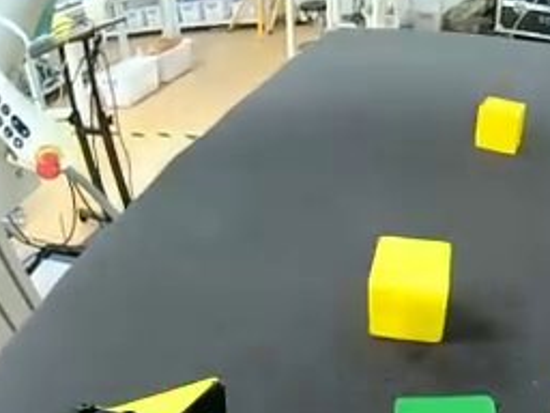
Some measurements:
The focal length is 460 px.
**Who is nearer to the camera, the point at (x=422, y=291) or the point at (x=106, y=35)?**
the point at (x=422, y=291)

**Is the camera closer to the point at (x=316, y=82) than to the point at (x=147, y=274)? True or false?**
false

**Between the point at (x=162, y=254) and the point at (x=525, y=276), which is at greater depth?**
the point at (x=162, y=254)

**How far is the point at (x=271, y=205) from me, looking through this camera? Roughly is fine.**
270 mm

